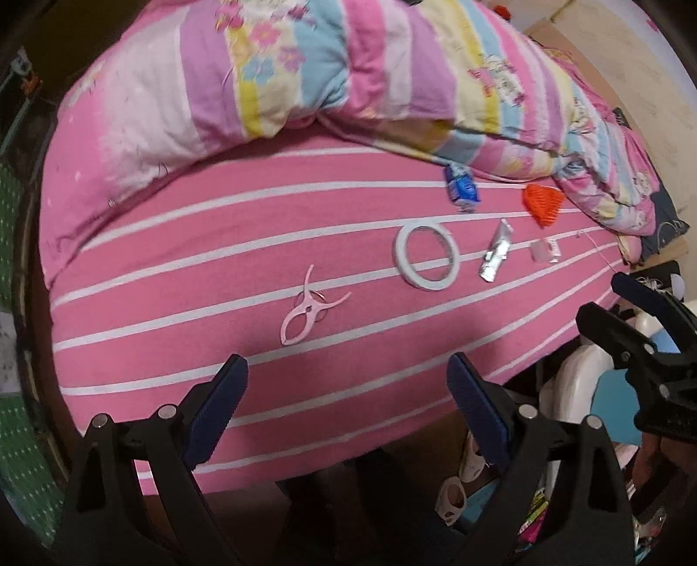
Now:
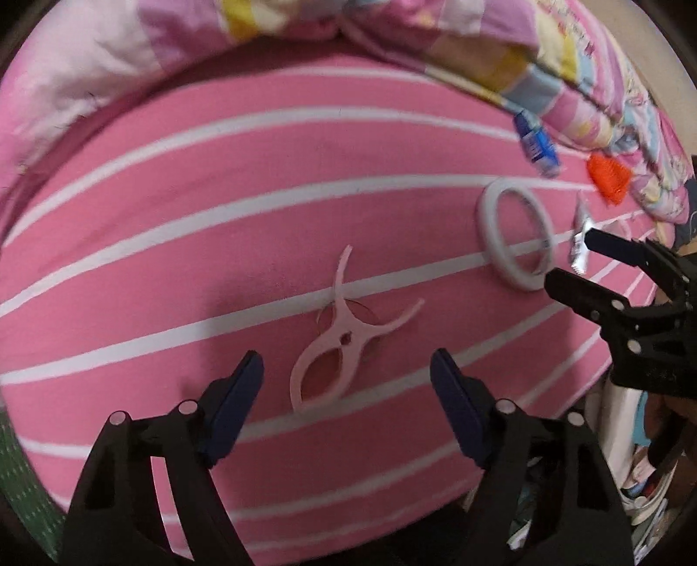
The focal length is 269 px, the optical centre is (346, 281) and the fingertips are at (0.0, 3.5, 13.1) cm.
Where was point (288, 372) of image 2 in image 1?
[279, 325]
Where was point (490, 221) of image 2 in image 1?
[400, 249]
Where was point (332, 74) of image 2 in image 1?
[308, 155]
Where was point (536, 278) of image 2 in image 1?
[437, 283]
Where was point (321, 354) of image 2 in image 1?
[295, 316]
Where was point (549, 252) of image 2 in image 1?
[453, 267]
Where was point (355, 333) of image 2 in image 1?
[313, 307]
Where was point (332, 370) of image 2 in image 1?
[301, 325]
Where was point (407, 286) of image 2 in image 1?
[344, 285]
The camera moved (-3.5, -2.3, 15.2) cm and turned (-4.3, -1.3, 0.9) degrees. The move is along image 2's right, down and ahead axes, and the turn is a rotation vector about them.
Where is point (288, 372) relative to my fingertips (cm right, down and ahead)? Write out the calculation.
Match in image 1: (279, 325)
Lens distortion: small
With the camera's turn undone = (279, 325) rotated by (4.3, 1.3, -0.9) degrees = (287, 305)
Shift in y = 305 - 372 = -67 px
Pixels from centre = 305 - 281 = 24 px
Depth = (focal length × move down - pixels from centre × move ahead) / shift = (269 × (-2.3) - 24 × 15.2) / (-67) = (-618.7 - 364.8) / (-67) = -983.5 / (-67) = 14.7 cm
Right of the camera ≈ -3.4 cm
Down from the camera ≈ 5.2 cm
Offset = (right, down, depth) - fingertips = (-3.4, 5.2, 14.7) - (0.0, 3.5, 13.1) = (-3.4, 1.7, 1.6) cm
Between the fingers? no
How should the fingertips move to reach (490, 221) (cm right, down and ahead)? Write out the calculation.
Match in image 1: (400, 249)
Lens distortion: too large to triangulate
Depth ≈ 18.2 cm
Right of the camera ≈ 11.1 cm
Down from the camera ≈ -4.7 cm
Offset = (right, down, depth) - fingertips = (11.1, -4.7, 18.2) - (0.0, 3.5, 13.1) = (11.1, -8.2, 5.1) cm
Between the fingers? no
